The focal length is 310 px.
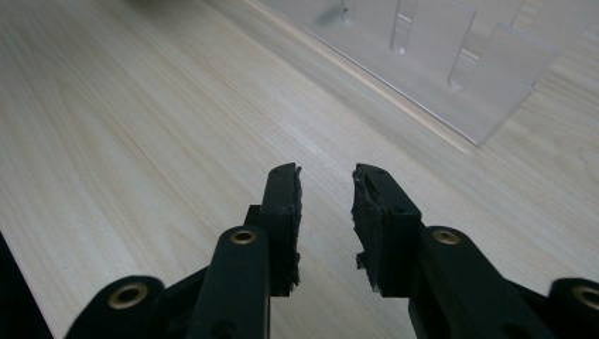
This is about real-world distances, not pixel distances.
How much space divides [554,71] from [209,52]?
0.240 m

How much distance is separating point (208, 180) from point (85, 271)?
0.074m

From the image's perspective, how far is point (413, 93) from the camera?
19.4 centimetres

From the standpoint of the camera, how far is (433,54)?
6.50 inches

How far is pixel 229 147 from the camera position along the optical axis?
18.4 centimetres

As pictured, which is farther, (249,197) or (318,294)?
(249,197)

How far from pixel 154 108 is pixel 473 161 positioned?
199 millimetres

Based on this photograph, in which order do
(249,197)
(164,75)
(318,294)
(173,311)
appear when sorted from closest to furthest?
(173,311)
(318,294)
(249,197)
(164,75)

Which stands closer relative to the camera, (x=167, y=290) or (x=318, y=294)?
(x=167, y=290)

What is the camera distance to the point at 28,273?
5.94 inches

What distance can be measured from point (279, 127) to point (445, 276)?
14.5 centimetres

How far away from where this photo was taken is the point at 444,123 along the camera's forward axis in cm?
18.8

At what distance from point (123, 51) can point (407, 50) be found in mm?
201

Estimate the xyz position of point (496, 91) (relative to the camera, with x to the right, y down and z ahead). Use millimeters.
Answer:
(98, -39, 152)

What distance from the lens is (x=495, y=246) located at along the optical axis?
152 mm

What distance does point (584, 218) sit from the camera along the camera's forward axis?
6.20 inches

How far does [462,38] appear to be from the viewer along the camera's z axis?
147 mm

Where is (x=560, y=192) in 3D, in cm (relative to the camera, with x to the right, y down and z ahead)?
(14.1, 1.3, 16.4)

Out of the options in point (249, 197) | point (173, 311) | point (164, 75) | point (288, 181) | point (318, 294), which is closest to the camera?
point (173, 311)

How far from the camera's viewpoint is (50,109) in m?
0.202

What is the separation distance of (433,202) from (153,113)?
17.8 centimetres

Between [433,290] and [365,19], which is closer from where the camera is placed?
[433,290]

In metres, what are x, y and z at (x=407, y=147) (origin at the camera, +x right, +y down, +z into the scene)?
(0.064, -0.013, 0.181)
